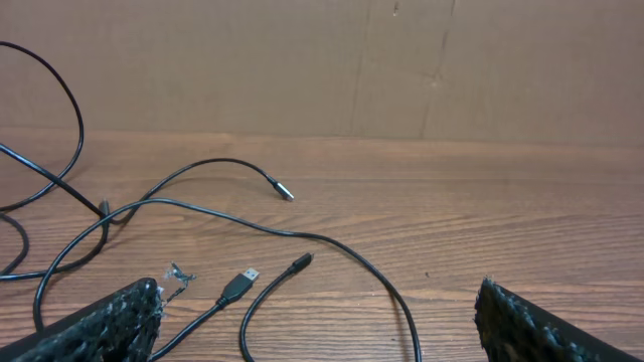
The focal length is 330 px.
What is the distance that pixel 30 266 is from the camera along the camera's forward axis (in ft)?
0.998

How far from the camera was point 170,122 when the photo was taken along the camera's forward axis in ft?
1.926

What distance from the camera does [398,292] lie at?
1.035ft

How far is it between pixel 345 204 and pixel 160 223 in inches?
8.89

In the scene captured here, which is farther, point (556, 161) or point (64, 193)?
point (556, 161)

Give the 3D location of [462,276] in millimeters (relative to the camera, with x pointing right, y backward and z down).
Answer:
(145, -340, 99)

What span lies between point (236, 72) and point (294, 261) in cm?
37.3

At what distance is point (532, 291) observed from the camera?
0.330m

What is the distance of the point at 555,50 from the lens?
60.5cm

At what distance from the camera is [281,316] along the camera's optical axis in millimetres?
281

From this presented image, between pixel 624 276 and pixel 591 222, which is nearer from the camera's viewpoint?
pixel 624 276

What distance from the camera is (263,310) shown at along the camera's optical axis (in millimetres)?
285

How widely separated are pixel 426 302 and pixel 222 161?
1.173ft

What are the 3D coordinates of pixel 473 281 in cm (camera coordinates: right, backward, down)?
(15.5, -33.5, 10.3)

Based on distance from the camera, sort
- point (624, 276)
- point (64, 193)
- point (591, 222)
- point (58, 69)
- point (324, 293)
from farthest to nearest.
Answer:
point (58, 69), point (591, 222), point (64, 193), point (624, 276), point (324, 293)

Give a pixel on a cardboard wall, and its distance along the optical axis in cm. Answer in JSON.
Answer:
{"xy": [403, 60], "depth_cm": 58.5}

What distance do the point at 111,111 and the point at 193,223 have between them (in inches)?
13.26

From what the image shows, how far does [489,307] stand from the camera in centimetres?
8.8
